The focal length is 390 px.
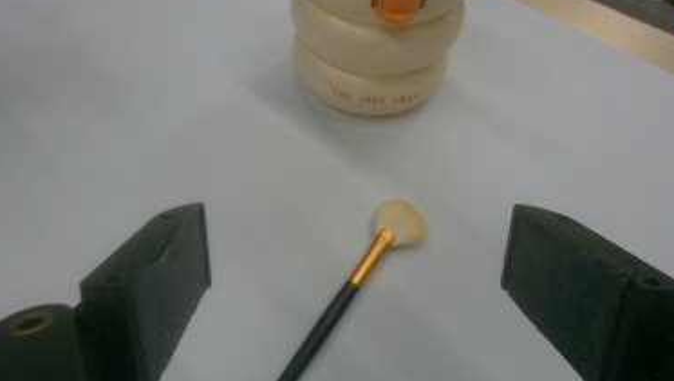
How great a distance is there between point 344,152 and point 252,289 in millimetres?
99

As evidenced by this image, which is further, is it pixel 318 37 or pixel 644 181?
pixel 644 181

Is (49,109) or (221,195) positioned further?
(49,109)

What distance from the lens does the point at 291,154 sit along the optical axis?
23.8cm

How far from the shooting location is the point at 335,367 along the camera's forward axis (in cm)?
17.3

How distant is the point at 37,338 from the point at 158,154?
19.1 cm

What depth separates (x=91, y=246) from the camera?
19.6 centimetres

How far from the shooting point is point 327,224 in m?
0.21

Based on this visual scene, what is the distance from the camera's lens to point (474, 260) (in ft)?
0.68

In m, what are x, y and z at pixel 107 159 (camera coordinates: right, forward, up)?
(-0.136, 0.226, 0.018)

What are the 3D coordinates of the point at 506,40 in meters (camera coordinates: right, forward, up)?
(0.132, 0.313, 0.117)

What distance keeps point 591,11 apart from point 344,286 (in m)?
0.37

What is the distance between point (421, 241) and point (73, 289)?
0.580ft

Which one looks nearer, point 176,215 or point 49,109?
point 176,215

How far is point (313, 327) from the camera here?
0.18 m

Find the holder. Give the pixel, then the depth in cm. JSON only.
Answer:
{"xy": [380, 49], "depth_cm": 21.0}

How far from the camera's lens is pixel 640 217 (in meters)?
0.23

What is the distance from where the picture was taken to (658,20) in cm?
157.3

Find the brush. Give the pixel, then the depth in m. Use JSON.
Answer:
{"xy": [356, 273], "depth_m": 0.191}
